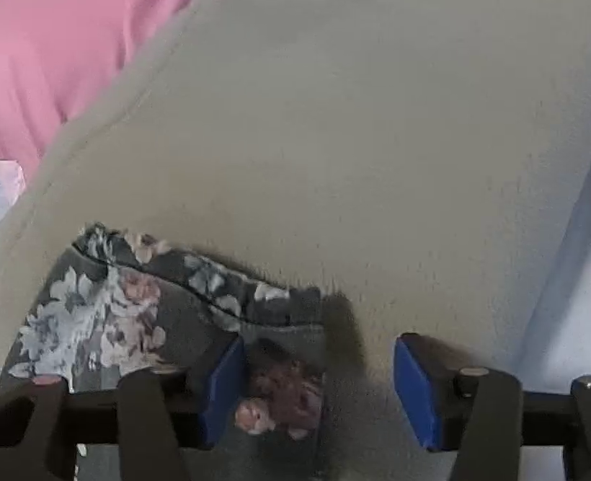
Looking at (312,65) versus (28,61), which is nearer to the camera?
(312,65)

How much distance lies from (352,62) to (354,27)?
0.92 inches

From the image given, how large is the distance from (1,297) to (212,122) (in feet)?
0.44

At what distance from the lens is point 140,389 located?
3.35 inches

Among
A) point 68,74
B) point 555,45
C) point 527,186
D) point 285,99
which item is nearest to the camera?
point 527,186

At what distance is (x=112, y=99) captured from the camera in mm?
293

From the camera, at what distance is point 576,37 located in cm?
17.9

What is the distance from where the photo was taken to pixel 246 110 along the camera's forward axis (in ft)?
0.75

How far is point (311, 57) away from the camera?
0.23 metres

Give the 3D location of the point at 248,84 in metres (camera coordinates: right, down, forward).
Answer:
(-0.022, -0.071, 0.239)

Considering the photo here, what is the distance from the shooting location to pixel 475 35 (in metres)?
0.20

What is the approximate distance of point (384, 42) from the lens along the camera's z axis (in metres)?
0.21

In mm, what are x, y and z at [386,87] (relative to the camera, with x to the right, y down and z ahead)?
(35, -60, 202)

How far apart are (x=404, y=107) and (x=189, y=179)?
9.0cm

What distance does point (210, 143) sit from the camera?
0.747ft

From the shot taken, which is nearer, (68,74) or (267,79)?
(267,79)

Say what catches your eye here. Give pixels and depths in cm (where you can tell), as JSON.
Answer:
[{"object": "pink pillow", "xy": [79, 35], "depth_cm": 45.2}, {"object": "floral jeans", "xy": [130, 302]}, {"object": "grey-green cushion", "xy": [367, 78], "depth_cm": 20.8}]

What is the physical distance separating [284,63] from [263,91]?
0.057 ft
